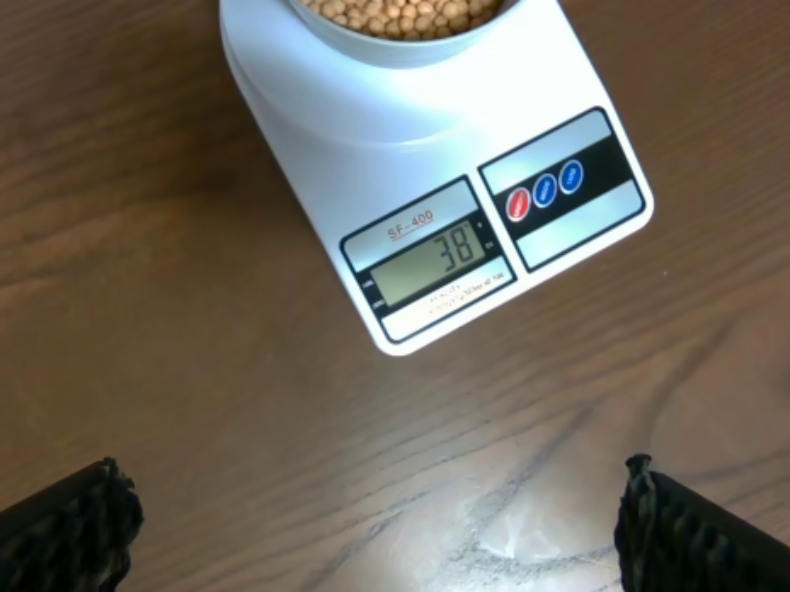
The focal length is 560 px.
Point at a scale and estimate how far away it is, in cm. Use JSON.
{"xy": [343, 138], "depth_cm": 23.5}
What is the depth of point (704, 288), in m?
0.281
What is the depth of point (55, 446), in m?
0.264
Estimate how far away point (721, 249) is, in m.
0.282
